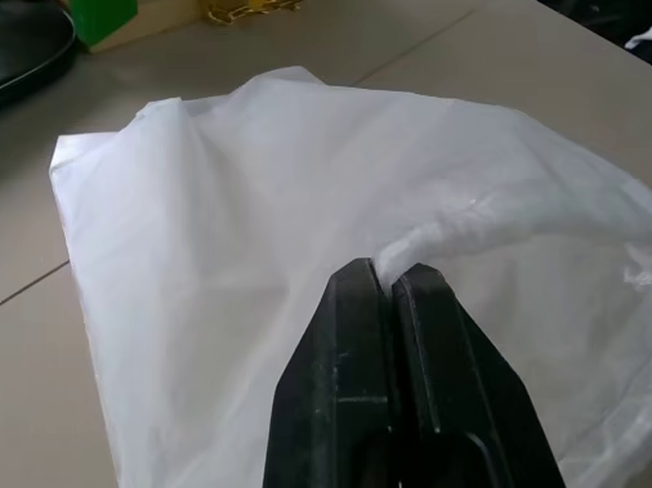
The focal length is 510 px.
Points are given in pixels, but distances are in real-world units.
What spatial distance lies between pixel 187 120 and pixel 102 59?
13.6cm

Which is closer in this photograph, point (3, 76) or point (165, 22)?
point (3, 76)

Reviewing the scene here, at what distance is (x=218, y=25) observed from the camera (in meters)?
0.388

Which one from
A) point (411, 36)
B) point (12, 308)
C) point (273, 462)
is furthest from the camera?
point (411, 36)

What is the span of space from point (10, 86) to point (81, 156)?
6.7 centimetres

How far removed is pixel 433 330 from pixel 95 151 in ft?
0.759

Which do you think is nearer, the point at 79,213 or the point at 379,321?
the point at 379,321

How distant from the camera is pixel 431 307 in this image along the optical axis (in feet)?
0.240

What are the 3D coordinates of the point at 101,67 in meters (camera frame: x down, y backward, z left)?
(-0.115, -0.329, 0.146)

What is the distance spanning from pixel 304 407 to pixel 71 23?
33.9 cm

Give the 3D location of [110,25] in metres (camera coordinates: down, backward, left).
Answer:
(-0.140, -0.320, 0.137)

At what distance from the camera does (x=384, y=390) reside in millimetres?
61

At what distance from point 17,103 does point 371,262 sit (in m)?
0.284

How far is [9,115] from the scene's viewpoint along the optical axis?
281 mm

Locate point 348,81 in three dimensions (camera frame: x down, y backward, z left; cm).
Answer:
(-12.3, -38.3, -1.7)

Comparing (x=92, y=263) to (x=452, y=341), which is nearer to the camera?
(x=452, y=341)

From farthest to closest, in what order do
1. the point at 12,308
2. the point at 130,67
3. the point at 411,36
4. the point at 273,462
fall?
1. the point at 411,36
2. the point at 130,67
3. the point at 12,308
4. the point at 273,462

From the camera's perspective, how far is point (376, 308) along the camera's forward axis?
0.242 feet

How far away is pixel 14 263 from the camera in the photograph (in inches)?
8.67

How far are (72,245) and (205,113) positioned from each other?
92 millimetres

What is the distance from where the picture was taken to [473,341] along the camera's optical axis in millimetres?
68

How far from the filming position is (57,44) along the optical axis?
30.2 cm

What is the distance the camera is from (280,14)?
42.0 cm
